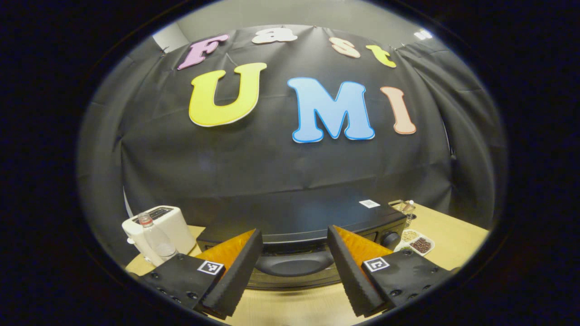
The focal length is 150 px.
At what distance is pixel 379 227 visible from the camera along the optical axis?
0.168m

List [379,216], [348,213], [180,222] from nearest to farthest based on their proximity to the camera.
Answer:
[379,216] → [348,213] → [180,222]

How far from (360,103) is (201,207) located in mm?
846

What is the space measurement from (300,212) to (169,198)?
0.615 metres

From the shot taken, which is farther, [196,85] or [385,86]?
[385,86]

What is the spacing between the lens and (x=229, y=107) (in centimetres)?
49.1

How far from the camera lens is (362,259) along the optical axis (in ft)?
0.238

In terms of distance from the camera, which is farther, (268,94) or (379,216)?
(268,94)

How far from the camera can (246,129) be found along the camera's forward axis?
502 millimetres

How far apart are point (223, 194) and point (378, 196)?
0.635 metres

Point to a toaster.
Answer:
[161, 223]

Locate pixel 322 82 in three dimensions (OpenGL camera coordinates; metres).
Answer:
(0.142, 0.411, -0.531)

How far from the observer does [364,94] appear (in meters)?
0.542

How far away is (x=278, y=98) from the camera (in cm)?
51.4

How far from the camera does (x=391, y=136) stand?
1.777ft

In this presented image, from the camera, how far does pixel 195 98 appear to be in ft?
1.568

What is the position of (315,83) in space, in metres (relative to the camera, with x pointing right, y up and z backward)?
(0.107, 0.395, -0.526)

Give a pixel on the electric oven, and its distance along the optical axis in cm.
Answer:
(299, 218), 23.9 cm

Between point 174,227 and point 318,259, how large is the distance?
400 millimetres
